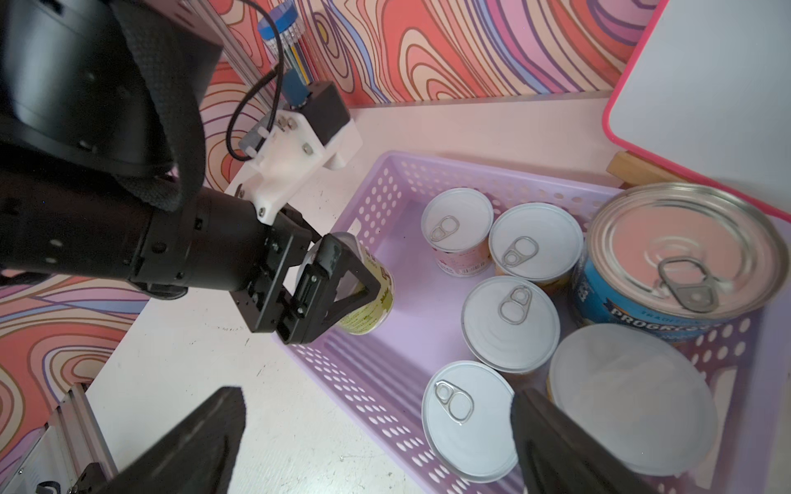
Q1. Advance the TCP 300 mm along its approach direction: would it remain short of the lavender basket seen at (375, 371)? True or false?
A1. False.

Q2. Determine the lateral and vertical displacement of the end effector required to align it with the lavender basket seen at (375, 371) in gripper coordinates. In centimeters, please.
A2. Left by 1.0 cm, down by 17.9 cm.

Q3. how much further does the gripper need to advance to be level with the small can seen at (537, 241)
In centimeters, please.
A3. ~16.9 cm.

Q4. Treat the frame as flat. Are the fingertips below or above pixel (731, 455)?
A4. Above.

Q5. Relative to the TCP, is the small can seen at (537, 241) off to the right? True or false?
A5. True.

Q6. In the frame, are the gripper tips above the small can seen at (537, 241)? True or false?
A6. False.

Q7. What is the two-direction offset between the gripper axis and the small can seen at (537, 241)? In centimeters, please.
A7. Right by 14.2 cm, down by 2.3 cm.

